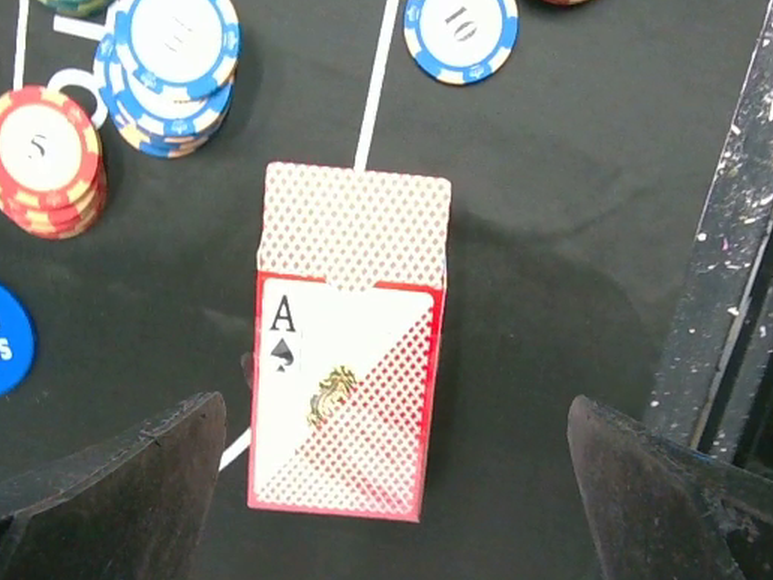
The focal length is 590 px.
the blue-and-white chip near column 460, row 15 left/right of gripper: right
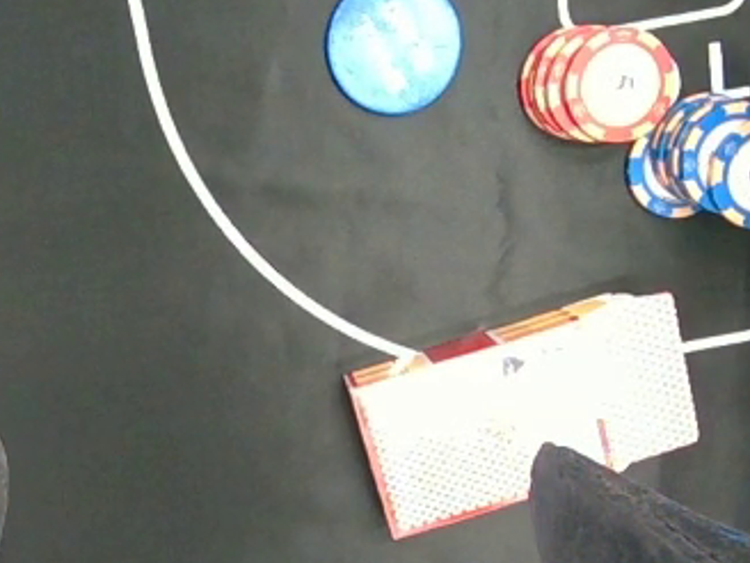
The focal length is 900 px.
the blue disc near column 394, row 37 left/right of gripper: right
